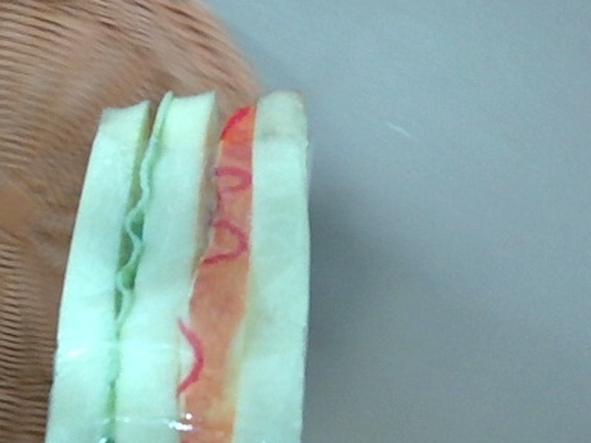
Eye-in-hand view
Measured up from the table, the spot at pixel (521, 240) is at 0 millimetres.
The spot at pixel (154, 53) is 20 millimetres above the table.
